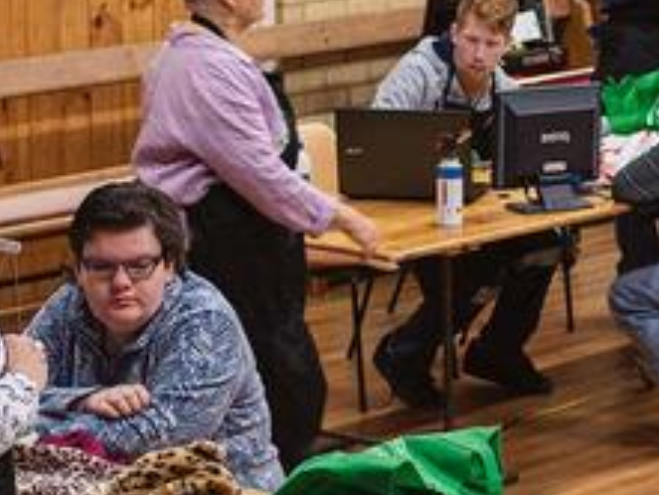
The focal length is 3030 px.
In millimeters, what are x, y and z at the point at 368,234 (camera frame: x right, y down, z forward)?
(101, -35, 7941)

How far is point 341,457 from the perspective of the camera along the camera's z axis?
4.58 meters

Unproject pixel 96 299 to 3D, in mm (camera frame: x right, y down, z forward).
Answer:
(-438, 99, 5771)

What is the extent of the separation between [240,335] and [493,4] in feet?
10.4

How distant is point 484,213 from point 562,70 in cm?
313

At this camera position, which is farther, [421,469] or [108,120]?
[108,120]

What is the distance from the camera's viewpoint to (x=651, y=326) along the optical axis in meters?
8.80

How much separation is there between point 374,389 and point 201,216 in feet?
6.81

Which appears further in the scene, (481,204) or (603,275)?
(603,275)

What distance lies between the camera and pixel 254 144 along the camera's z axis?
7.53 meters

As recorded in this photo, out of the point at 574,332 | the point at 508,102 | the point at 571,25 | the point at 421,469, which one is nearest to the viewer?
the point at 421,469

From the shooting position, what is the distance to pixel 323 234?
7.90 metres

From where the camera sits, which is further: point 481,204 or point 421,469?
point 481,204

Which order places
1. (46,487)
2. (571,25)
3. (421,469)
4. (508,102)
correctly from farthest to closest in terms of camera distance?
(571,25)
(508,102)
(46,487)
(421,469)

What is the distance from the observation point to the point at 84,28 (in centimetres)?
1064

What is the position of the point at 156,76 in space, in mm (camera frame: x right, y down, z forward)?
(-431, -428, 7637)

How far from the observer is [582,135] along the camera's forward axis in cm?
883

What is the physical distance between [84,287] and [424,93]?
11.1ft

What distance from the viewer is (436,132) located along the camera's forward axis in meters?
8.68

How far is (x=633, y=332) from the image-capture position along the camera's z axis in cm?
887

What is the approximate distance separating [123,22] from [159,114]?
3221mm

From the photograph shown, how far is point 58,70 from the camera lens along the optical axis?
34.4ft

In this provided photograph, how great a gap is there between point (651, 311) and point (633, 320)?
0.06 meters
